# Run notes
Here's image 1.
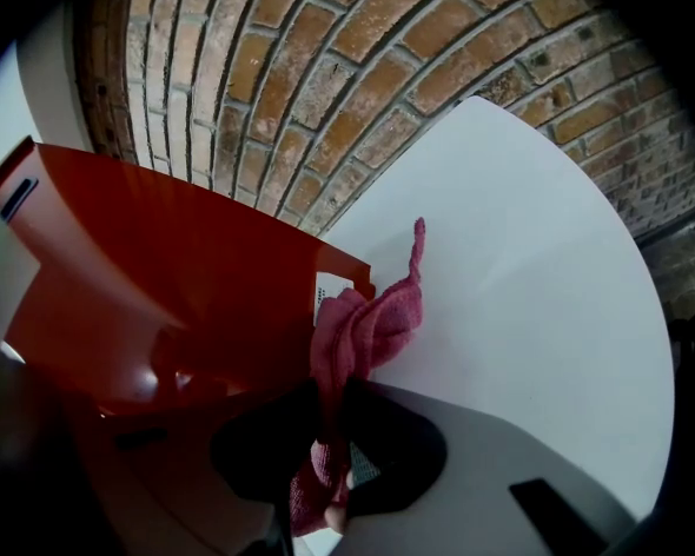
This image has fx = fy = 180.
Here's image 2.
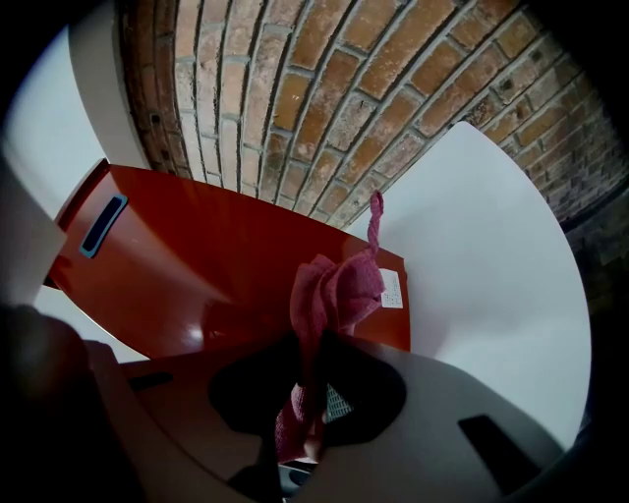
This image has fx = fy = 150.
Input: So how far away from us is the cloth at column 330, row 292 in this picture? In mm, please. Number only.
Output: 109
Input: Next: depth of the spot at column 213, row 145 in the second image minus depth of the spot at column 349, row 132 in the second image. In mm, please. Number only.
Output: 47
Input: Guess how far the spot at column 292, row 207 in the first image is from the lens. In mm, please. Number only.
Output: 382
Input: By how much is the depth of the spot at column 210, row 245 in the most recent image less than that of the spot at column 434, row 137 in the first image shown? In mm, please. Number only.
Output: 86
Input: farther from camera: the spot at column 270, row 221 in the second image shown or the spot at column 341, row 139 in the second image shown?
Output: spot at column 341, row 139 in the second image shown
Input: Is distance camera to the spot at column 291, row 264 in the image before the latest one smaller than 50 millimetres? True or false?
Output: False.
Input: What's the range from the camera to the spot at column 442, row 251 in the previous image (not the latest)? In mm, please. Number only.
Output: 157
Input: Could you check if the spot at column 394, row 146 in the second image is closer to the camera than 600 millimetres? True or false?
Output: True.
